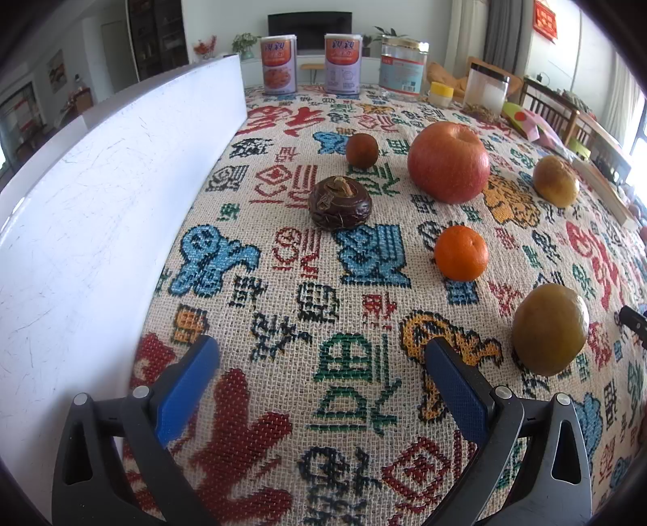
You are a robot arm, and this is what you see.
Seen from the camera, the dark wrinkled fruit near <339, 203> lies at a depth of 143 mm.
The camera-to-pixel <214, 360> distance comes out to 102 mm.
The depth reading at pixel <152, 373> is 101 mm.
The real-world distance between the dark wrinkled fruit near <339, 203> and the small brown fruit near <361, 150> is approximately 77 mm.
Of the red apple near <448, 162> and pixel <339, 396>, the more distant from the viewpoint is the red apple near <448, 162>.
